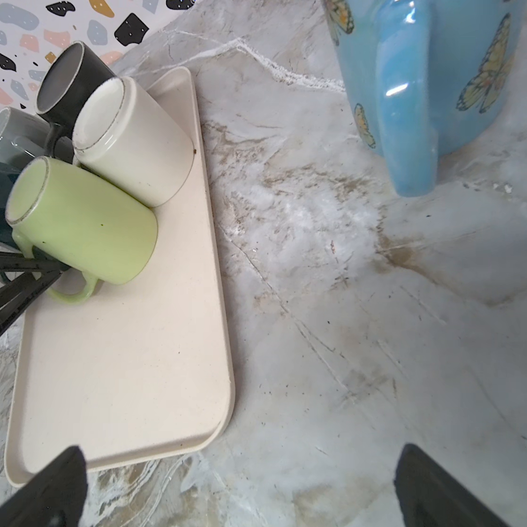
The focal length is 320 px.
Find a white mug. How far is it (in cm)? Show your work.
Pixel: (131, 144)
Endpoints: (109, 180), (159, 105)
Apparent size = √((159 − 109)² + (180 − 105)²) = 90 px
Physical size ≈ 7.5 cm
Depth = focal length × physical size ÷ apparent size = 320 × 7.5 ÷ 90 = 26.7 cm
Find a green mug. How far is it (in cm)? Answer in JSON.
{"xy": [74, 217], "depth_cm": 25.9}
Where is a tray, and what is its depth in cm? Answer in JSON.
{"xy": [124, 372], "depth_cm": 28.3}
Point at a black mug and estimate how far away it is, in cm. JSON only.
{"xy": [77, 73], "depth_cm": 29.2}
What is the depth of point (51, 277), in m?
0.28
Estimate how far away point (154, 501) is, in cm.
23.0
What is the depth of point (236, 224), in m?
0.27
